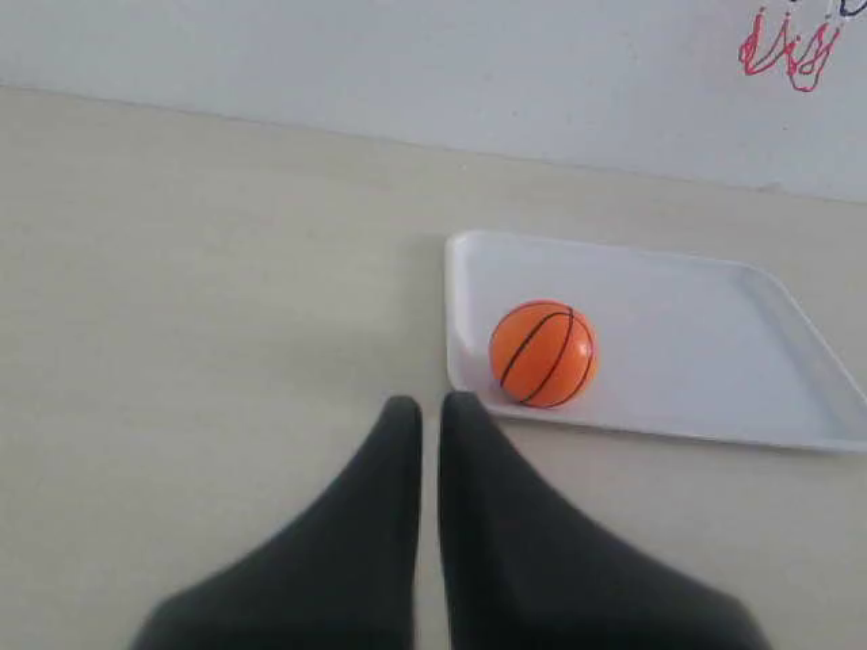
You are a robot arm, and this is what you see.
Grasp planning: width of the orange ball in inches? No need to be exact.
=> ~2 inches.
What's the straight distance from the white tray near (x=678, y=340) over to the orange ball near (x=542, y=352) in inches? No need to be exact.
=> ~6 inches.
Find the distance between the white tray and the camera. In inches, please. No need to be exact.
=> ~18 inches.
